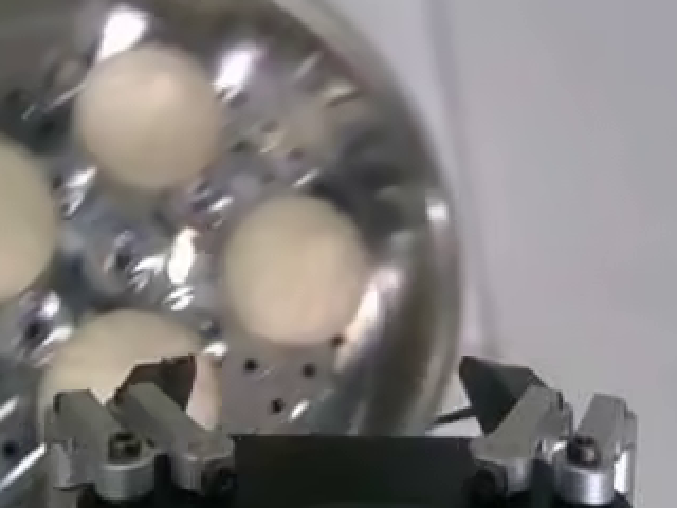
Q1. The point at (193, 172) — depth (cm)? Roughly is fine. Don't use digits.
A1. thirty-five centimetres

Q2. Along the viewing direction, how far away is the point at (51, 274) (cm)? Roughly is fine. Don't use digits.
A2. thirty-two centimetres

Q3. the camera and the point at (96, 210) less than 19 centimetres apart? Yes or no?
A3. no

Q4. Give me the depth of the point at (290, 128). [cm] Roughly is fine. Don't use digits.
A4. thirty-seven centimetres

Q5. How far into the scene is the point at (618, 356), counting from the camera (cm)? Roughly is fine. Don't use digits.
A5. forty-eight centimetres

Q6. Say how far the point at (422, 324) is from the point at (193, 172). [cm] Roughly is fine. Don't use digits.
A6. fourteen centimetres

